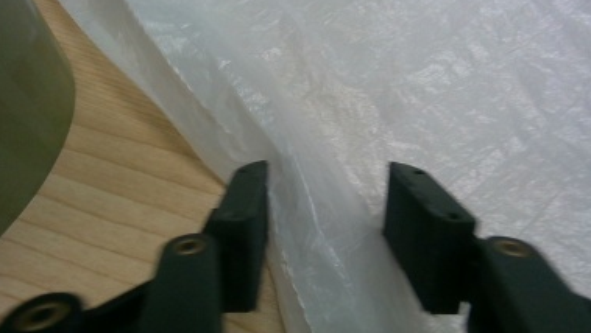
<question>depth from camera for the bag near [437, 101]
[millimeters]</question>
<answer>135</answer>
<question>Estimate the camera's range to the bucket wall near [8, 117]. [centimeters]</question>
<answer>10.4</answer>
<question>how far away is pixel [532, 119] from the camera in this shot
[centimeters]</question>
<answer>13.0</answer>
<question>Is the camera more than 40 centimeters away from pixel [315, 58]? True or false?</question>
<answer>false</answer>
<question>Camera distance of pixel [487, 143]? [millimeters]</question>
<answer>125</answer>
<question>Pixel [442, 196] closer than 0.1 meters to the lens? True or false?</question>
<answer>true</answer>
